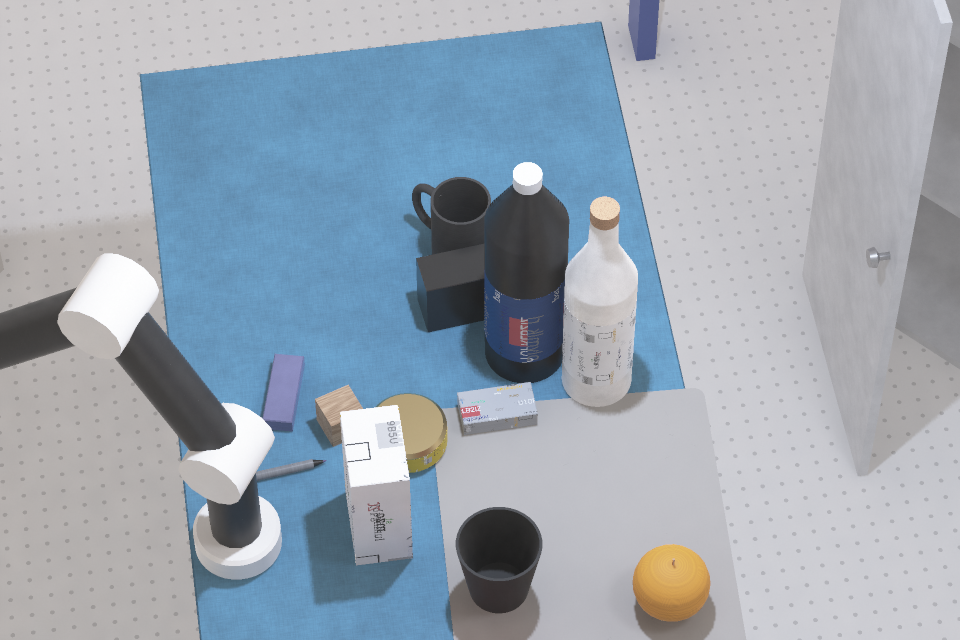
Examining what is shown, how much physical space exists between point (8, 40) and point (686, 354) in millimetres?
1202

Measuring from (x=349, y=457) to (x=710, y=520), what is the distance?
15.89 inches

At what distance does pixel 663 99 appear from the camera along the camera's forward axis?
15.113ft

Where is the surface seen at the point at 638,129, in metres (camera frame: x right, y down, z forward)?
(0.243, -0.292, 4.572)

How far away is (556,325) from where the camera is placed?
318.2cm

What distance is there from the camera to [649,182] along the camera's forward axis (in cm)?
451.1

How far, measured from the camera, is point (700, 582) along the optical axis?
302.6 cm

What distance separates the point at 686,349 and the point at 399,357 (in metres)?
1.134

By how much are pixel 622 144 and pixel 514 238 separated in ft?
1.401

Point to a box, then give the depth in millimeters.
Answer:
(497, 408), 3198 millimeters

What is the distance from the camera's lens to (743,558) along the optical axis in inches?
162.39

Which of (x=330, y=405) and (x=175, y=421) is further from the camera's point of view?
(x=330, y=405)

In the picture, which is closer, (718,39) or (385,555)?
(385,555)

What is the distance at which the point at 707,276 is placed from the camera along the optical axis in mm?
4408

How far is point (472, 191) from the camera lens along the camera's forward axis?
329.3 centimetres

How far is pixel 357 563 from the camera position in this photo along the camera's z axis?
3.108 metres

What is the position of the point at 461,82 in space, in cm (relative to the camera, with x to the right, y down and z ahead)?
(-2.2, -27.8, 349.5)

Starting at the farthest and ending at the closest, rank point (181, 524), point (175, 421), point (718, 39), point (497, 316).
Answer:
1. point (718, 39)
2. point (181, 524)
3. point (497, 316)
4. point (175, 421)

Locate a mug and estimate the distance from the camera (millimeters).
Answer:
(454, 212), 3327 millimeters
